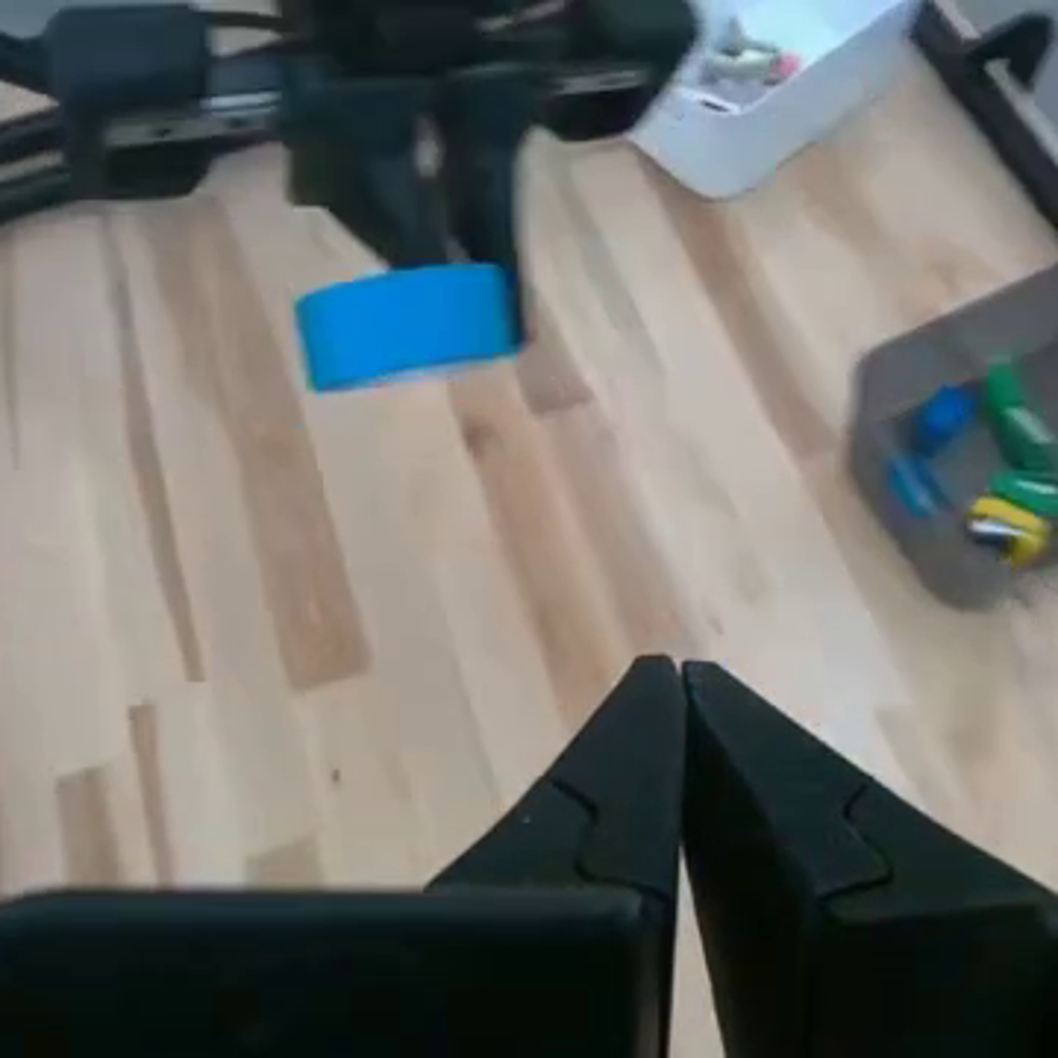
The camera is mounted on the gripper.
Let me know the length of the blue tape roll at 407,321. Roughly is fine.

2 in

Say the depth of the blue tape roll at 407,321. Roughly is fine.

10 in

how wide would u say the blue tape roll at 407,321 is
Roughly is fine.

1 in

